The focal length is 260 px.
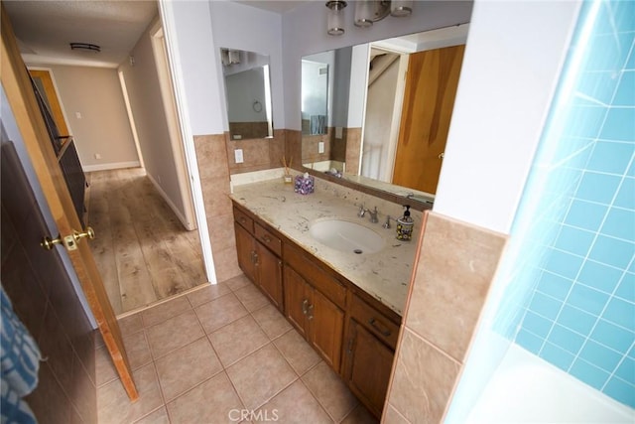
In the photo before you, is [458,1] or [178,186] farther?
[178,186]

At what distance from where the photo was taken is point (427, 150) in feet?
4.69

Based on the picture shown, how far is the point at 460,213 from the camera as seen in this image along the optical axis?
0.55 metres

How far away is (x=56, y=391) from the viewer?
0.97m

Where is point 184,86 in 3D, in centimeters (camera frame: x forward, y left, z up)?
(172, 88, 82)

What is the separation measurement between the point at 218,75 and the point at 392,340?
6.63 ft

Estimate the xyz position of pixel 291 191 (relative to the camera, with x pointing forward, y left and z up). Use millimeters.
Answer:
(2201, 221, 175)

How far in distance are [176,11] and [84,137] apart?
5917 mm

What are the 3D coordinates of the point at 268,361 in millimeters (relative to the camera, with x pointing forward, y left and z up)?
(1632, 306, -934)

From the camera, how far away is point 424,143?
4.71ft

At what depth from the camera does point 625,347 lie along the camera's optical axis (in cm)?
110

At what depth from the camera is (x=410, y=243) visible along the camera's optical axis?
1.40 metres

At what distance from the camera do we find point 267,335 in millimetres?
1820

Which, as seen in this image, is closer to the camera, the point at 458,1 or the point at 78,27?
the point at 458,1

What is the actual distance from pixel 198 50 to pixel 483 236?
196 centimetres

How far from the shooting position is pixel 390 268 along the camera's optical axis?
1188 millimetres

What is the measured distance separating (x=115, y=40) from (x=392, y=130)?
3575 mm

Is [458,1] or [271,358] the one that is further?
[271,358]

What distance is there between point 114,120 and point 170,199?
12.1 ft

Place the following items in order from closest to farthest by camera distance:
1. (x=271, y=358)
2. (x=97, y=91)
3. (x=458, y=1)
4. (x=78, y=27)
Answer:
(x=458, y=1), (x=271, y=358), (x=78, y=27), (x=97, y=91)

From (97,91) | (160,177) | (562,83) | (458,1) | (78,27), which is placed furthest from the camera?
(97,91)

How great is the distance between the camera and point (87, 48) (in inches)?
138

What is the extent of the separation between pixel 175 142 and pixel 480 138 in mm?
3081
